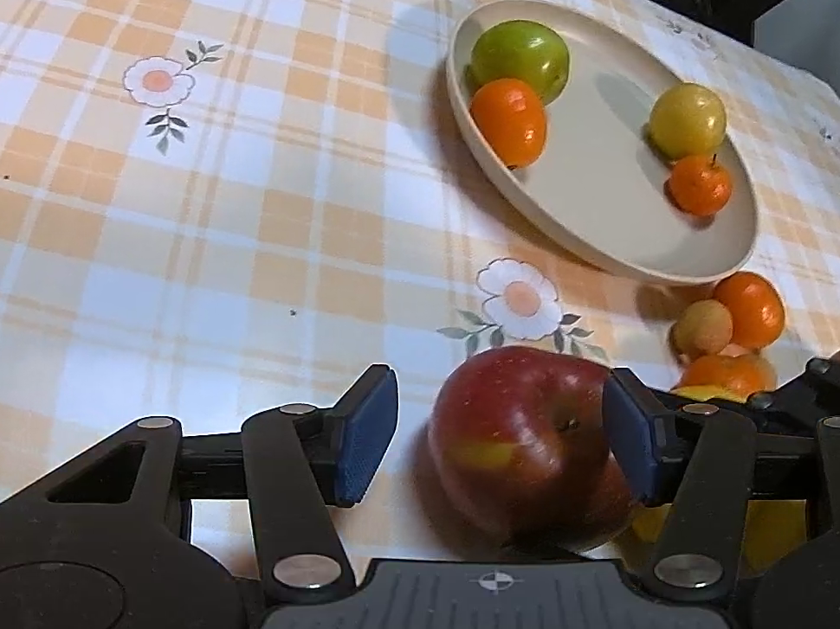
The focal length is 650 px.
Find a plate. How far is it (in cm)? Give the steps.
Pixel: (595, 190)
Endpoints: (461, 22), (739, 268)
Size in pixels = √((739 − 461)² + (268 − 22)²) = 371 px
Physical size ≈ 18.9 cm
Depth = focal length × physical size ÷ size in pixels = 650 × 18.9 ÷ 371 = 33.1 cm
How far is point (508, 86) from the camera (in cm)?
28.6
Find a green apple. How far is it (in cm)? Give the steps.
Pixel: (513, 49)
Endpoints: (474, 46), (569, 70)
Size in pixels = √((569 − 474)² + (70 − 46)²) = 98 px
Physical size ≈ 4.8 cm
Depth = focal length × physical size ÷ size in pixels = 650 × 4.8 ÷ 98 = 31.8 cm
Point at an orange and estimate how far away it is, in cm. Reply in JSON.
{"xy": [753, 304], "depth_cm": 29.5}
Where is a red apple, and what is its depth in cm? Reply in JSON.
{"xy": [518, 444], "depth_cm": 15.3}
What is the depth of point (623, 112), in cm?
38.4
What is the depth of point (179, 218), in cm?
21.1
